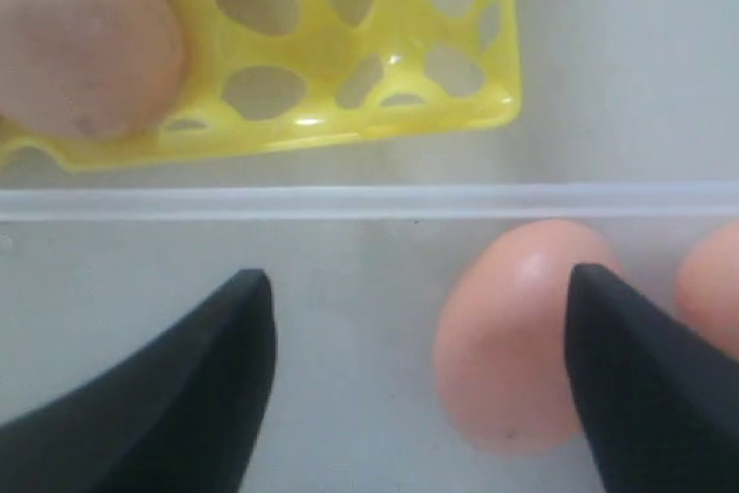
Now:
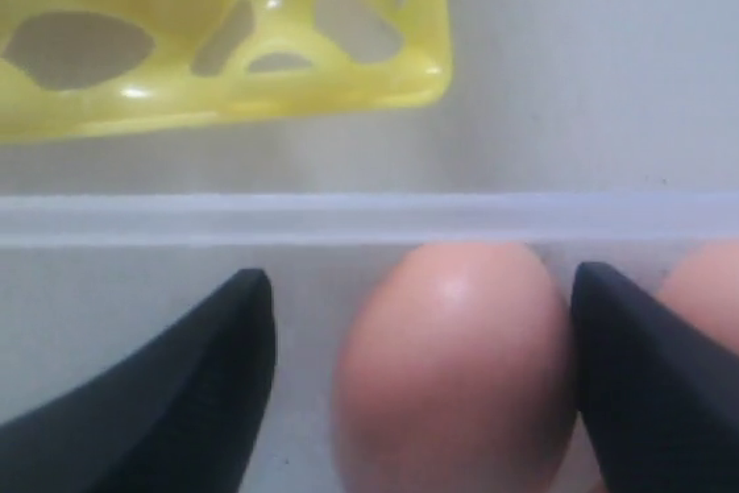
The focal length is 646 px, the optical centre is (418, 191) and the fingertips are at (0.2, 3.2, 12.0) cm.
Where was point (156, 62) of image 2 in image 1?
[310, 98]
